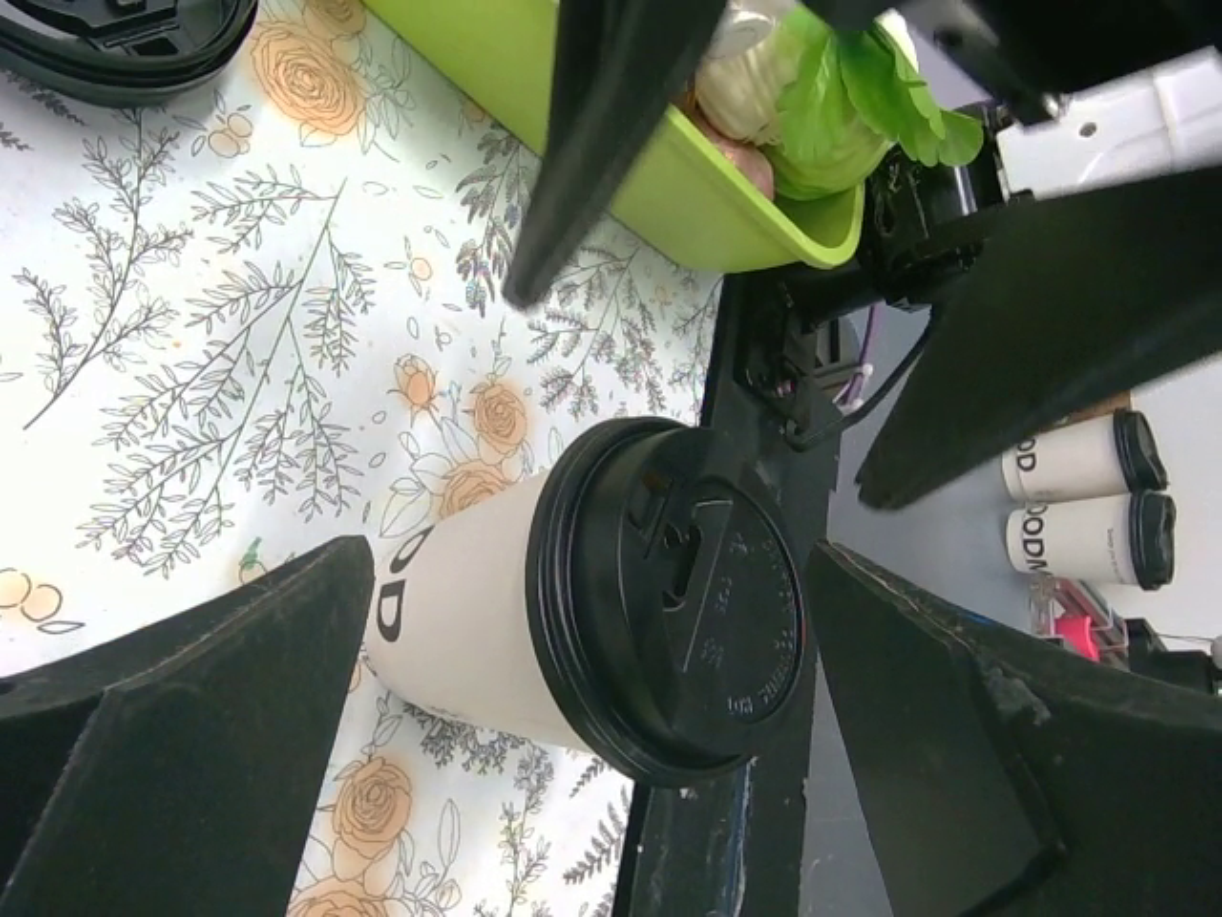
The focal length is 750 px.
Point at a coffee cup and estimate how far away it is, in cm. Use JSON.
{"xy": [1104, 539], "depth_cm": 64.8}
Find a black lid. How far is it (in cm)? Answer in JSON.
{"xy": [663, 597], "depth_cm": 16.8}
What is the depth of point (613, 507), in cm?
16.4
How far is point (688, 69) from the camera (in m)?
0.098
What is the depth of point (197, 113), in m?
0.239
